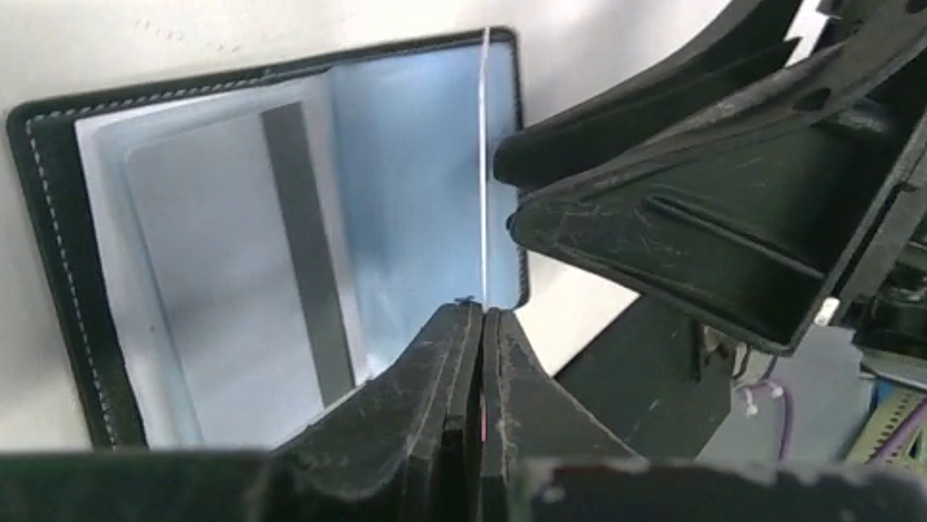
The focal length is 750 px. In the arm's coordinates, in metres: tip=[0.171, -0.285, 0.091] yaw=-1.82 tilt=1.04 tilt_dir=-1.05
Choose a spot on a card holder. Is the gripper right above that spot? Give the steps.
Card holder: pixel (252, 231)
Going straight down, the gripper lands at: (275, 250)
Error right in the picture ≈ -0.007 m
Error up in the picture ≈ 0.007 m
Picture right, in the arm's axes = (cos(yaw), sin(yaw)) = (cos(-1.82), sin(-1.82)) = (-0.247, -0.969)
Picture up, in the arm's axes = (-sin(yaw), cos(yaw)) = (0.969, -0.247)
Move = error right * picture right + error up * picture up = -0.007 * (-0.247, -0.969) + 0.007 * (0.969, -0.247) = (0.009, 0.005) m
New position = tip + move = (0.171, -0.285) + (0.009, 0.005) = (0.180, -0.280) m
Length of the move = sqrt(0.009^2 + 0.005^2) = 0.010 m
Lined up (within 0.02 m)? 0.010 < 0.02, so yes
